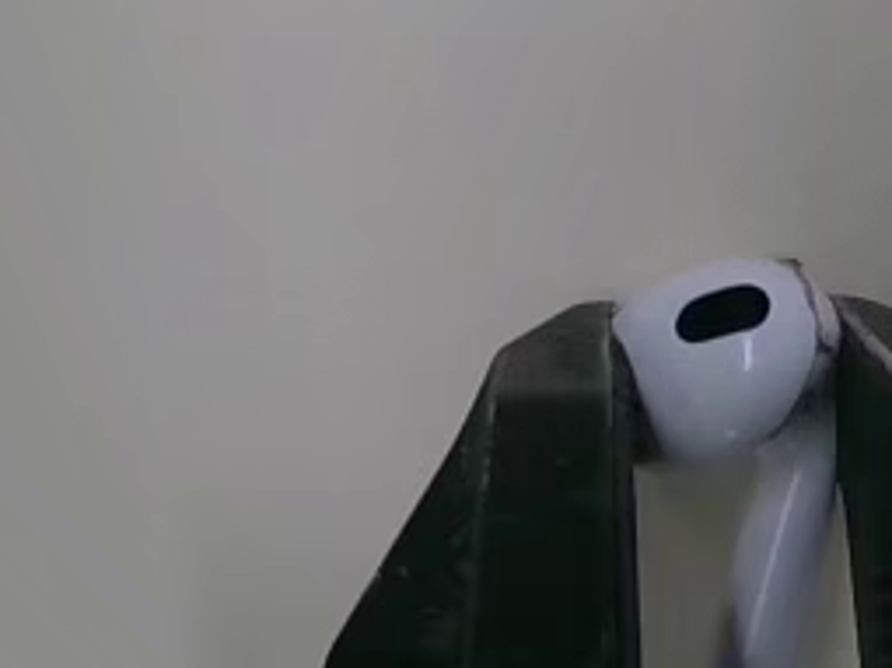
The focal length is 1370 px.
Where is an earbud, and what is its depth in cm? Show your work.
Location: (732, 344)
Edge pixels: (710, 264), (806, 637)
Span in the image = sqrt((806 - 710)**2 + (637 - 264)**2) = 385 px
True span ~ 2.7 cm
Depth = focal length * true span / span in the image = 1370 * 2.7 / 385 = 9.6 cm
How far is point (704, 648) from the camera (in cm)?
9.6
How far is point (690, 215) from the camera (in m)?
0.100
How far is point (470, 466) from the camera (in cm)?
7.5
